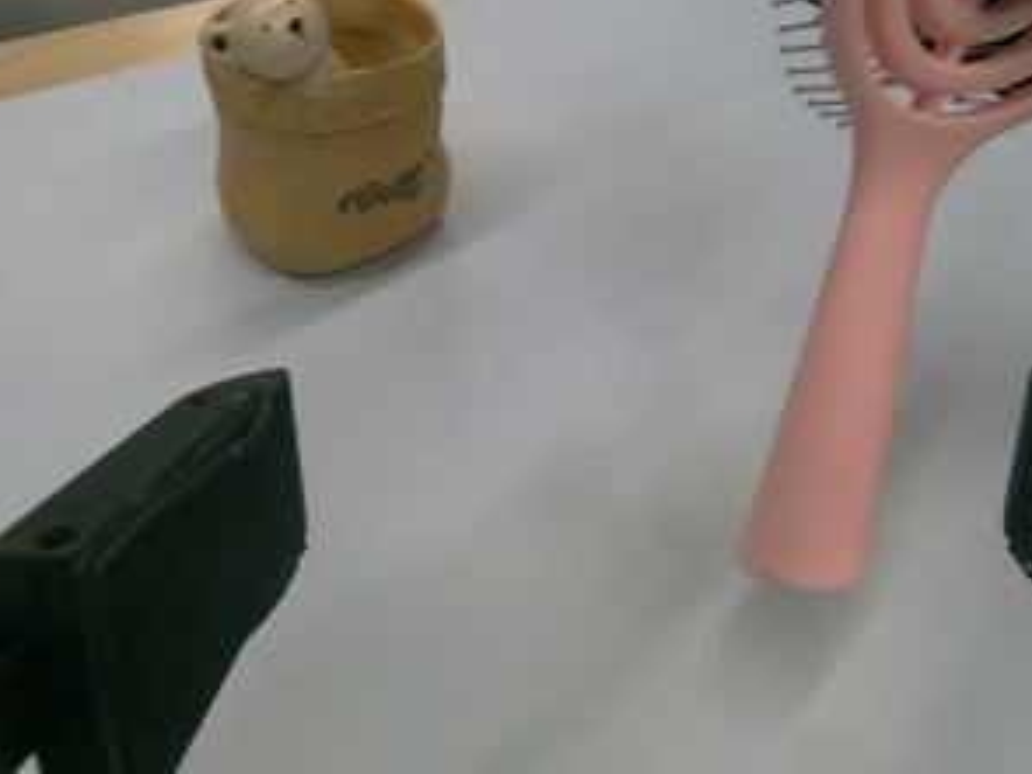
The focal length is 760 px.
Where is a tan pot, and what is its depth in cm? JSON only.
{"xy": [337, 169], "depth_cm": 24.9}
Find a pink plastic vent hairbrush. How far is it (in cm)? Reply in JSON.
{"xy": [960, 61], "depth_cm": 14.8}
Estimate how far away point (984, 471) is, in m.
0.256
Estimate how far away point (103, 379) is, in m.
0.239
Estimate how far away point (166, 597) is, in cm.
6.7
